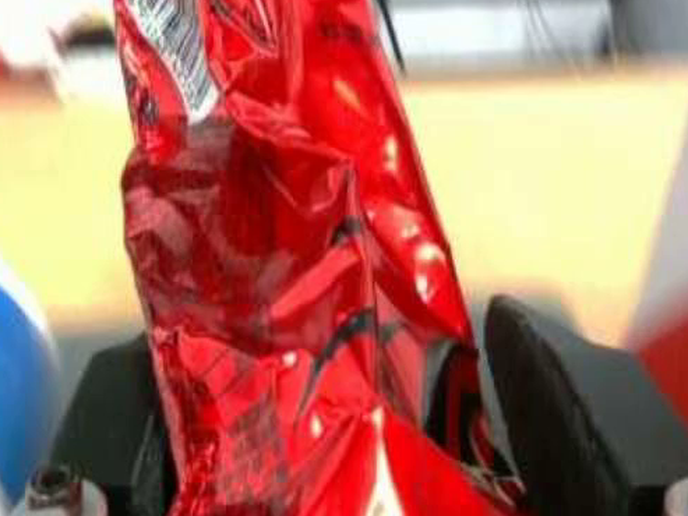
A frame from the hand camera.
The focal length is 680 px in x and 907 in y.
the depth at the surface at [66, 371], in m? roughly 0.207 m
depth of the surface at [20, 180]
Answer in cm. roughly 27.4 cm
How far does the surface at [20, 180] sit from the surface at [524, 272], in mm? roughly 202 mm
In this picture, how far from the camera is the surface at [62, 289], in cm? roughly 23.0 cm
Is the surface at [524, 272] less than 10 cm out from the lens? nope
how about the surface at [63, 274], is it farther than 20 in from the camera nope
